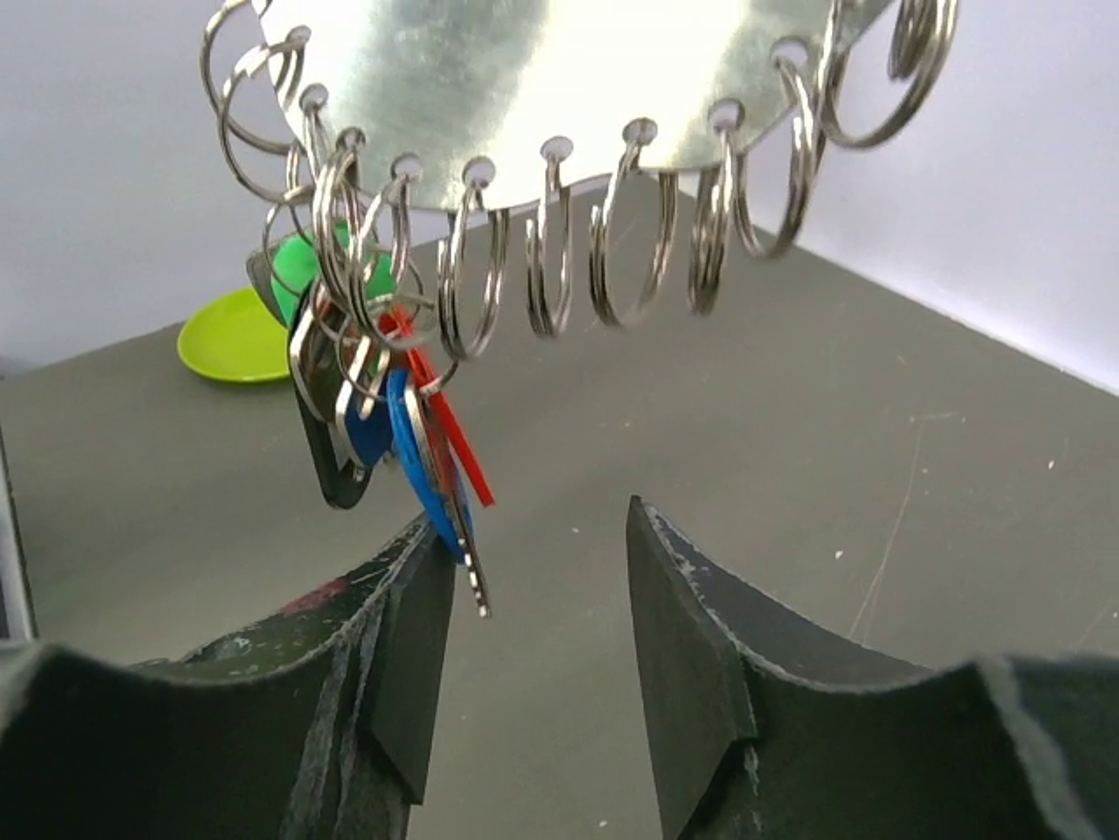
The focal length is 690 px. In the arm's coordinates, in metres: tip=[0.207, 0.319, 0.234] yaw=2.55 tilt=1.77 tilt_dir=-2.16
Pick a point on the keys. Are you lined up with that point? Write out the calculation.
Keys: at (420, 455)
Where the gripper would land if lowered vertically: below the image
Offset right in the image ≈ -0.019 m
Offset up in the image ≈ -0.020 m, after correcting for the viewing angle (in raw pixels, the point is above the landing spot)
Image right, in the arm's axes = (cos(yaw), sin(yaw)) = (cos(2.55), sin(2.55)) = (-0.830, 0.558)
Image up, in the arm's axes = (-sin(yaw), cos(yaw)) = (-0.558, -0.830)
Move = offset right * image right + offset up * image up = -0.019 * (-0.830, 0.558) + (-0.020) * (-0.558, -0.830) = (0.027, 0.006) m
New position = tip + move = (0.207, 0.319) + (0.027, 0.006) = (0.234, 0.325) m
Length of the move = sqrt(0.027^2 + 0.006^2) = 0.028 m
Lined up (within 0.02 m)? 0.028 >= 0.02, so no
